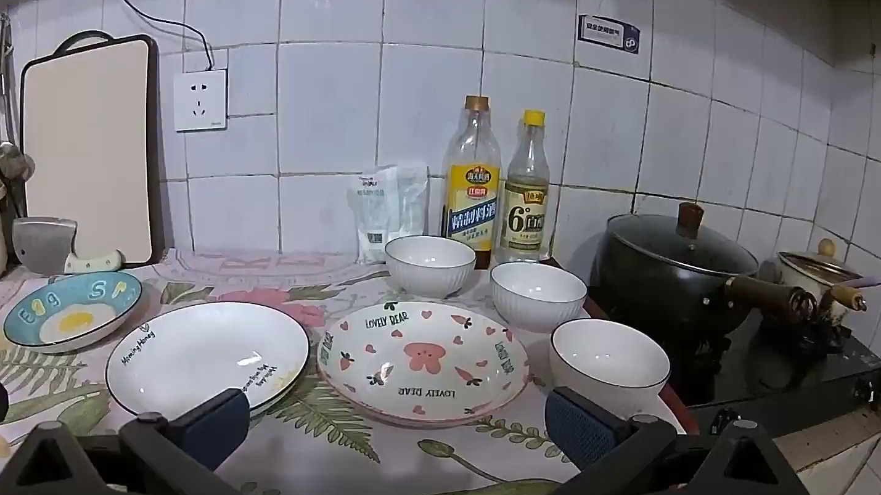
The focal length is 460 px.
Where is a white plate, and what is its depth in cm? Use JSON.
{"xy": [418, 363], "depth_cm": 45.3}
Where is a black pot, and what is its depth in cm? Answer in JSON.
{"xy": [671, 274], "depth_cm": 50.1}
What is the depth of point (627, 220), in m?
0.629
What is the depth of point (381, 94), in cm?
63.4
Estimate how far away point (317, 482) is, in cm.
31.9
